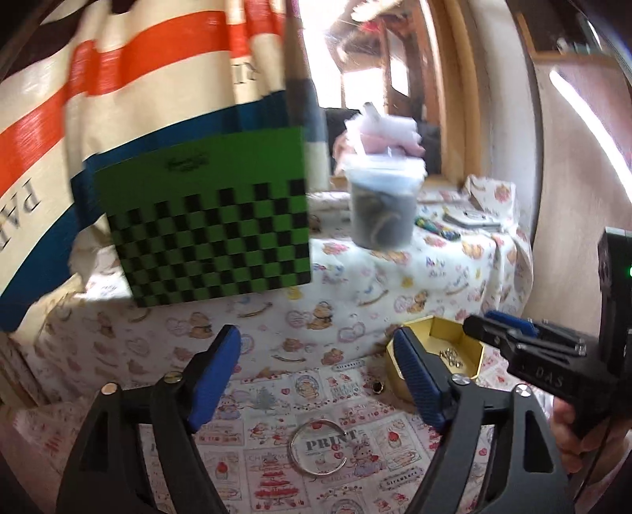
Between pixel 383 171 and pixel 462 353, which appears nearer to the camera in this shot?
pixel 383 171

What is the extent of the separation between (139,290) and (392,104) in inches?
40.71

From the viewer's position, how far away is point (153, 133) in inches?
8.17

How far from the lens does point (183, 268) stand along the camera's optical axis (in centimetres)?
17.9

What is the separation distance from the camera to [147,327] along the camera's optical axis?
21.6 centimetres

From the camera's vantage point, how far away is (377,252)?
26.2 centimetres

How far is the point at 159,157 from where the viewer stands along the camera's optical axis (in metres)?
0.14

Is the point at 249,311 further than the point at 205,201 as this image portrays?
Yes

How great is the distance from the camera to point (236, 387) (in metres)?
0.26

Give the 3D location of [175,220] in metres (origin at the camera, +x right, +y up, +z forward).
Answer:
(-0.105, 0.033, 0.160)

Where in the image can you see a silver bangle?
[318,448]

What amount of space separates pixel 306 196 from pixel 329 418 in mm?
225

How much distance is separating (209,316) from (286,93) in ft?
0.77

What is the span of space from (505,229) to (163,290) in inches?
18.82

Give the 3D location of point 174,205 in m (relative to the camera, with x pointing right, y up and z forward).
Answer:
(-0.104, 0.044, 0.155)

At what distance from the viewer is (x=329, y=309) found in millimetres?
261

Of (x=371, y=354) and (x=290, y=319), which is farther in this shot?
(x=371, y=354)

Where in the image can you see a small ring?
(378, 388)

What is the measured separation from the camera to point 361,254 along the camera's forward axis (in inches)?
10.02
